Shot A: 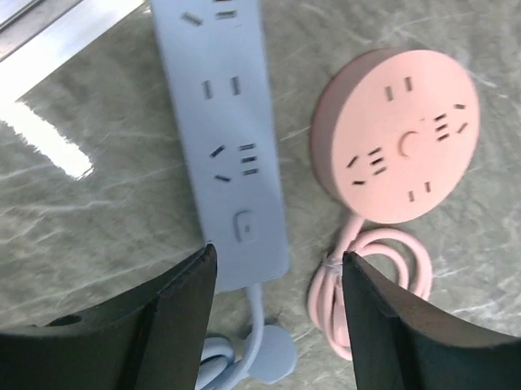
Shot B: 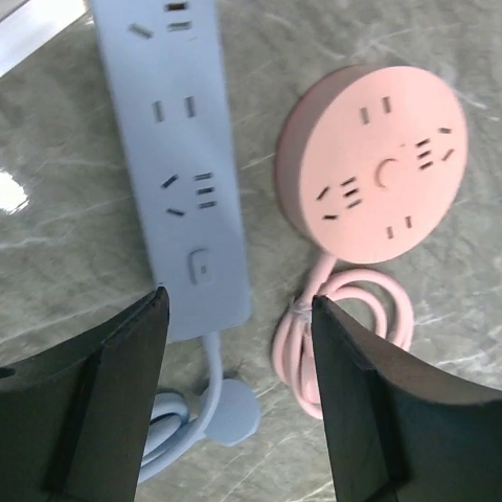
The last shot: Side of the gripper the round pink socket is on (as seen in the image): right
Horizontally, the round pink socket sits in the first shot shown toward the right.
